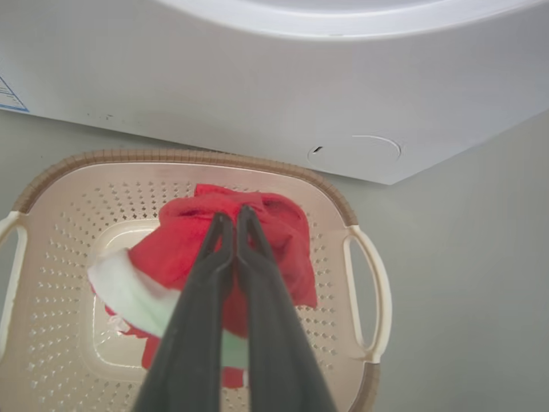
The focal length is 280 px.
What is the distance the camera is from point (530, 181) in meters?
0.618

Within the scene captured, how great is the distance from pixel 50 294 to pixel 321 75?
322 millimetres

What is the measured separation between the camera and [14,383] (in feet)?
0.588

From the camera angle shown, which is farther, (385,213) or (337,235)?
(385,213)

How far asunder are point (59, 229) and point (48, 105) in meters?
0.191

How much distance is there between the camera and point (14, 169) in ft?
1.070

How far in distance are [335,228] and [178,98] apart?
0.719 ft

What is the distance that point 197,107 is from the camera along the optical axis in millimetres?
311

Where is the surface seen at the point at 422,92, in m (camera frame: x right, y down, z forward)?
(0.135, -0.104, 0.269)

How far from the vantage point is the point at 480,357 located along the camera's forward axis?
45.4 centimetres

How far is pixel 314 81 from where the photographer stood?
0.263m

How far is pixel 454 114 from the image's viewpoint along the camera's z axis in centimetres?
29.9

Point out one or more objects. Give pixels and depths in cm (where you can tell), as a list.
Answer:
- cream-white perforated plastic basket [60, 274]
- large white washing machine [219, 86]: 27.4 cm

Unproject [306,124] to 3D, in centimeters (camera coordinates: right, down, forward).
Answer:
(3.6, -9.4, 33.1)

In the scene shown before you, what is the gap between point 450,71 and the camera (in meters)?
0.244

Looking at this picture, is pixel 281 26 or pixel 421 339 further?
pixel 421 339

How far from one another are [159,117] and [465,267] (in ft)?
1.741

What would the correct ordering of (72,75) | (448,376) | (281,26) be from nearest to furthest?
(281,26), (72,75), (448,376)
